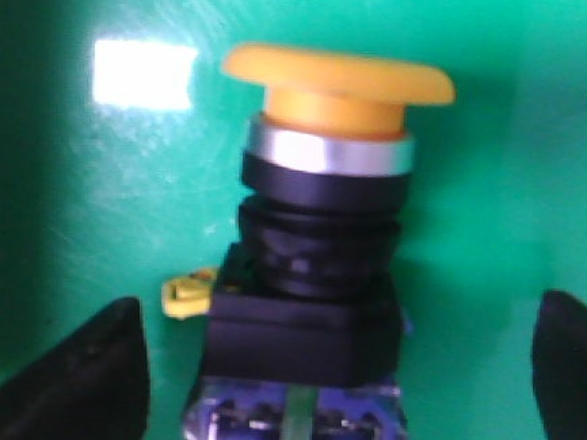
[INFO] distance to point (442, 179) minus distance to point (315, 117) (centimeters): 3.5
[INFO] deeper object, point (33, 437) vs point (460, 396): point (460, 396)
[INFO] distance point (460, 396) to point (33, 437) (centimeters): 9.3
[INFO] sensor-to-point (82, 164) distance (centimeters): 13.6
[INFO] point (538, 35) depth value (centimeters): 13.4
[INFO] line length point (82, 164) to point (315, 117) (centimeters): 5.6
[INFO] depth reading for point (570, 220) (centimeters): 14.0
